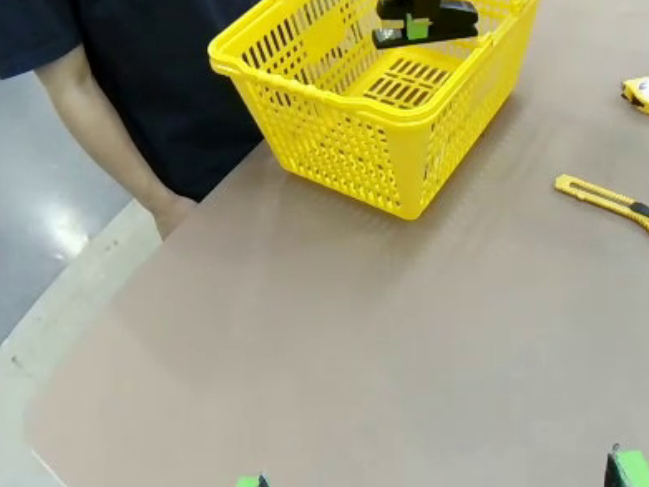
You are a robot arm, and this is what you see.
point (78,427) z distance from camera - 569 millimetres
the table at (420,389) depth value - 537 millimetres
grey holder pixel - Can't see any grey holder
